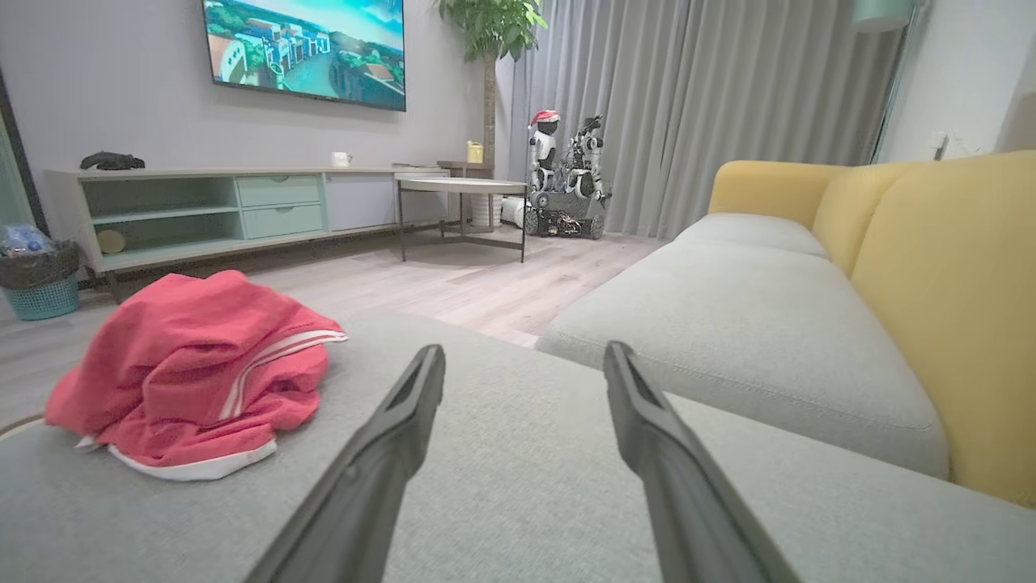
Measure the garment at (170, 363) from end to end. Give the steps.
True size ≈ 16.1 cm
Edges: (100, 329), (297, 427)
Size in pixels = √((297 - 100)² + (427 - 329)²) = 220 px
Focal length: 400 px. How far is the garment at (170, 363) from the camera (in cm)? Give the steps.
Distance from the camera = focal length × true size / size in pixels = 400 × 16.1 / 220 = 29.3 cm
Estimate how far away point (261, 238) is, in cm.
194.6
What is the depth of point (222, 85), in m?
1.78
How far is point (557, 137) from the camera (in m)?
3.67
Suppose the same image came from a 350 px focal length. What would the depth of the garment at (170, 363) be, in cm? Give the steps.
Distance from the camera = focal length × true size / size in pixels = 350 × 16.1 / 220 = 25.6 cm
